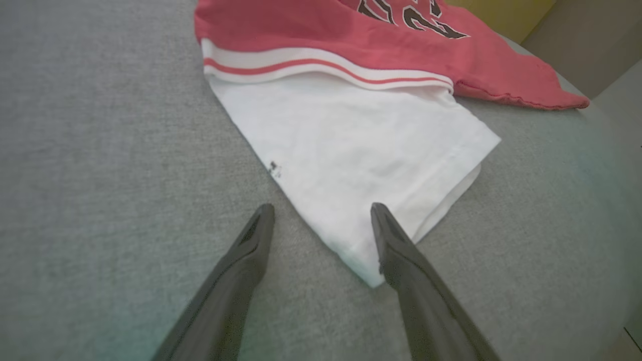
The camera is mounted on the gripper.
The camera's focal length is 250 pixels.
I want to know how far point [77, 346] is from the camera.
6.2 centimeters.
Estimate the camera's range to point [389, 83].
15.2 centimeters.
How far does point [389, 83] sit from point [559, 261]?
15.1 centimeters.
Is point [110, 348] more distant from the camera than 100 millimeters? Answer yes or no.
No.
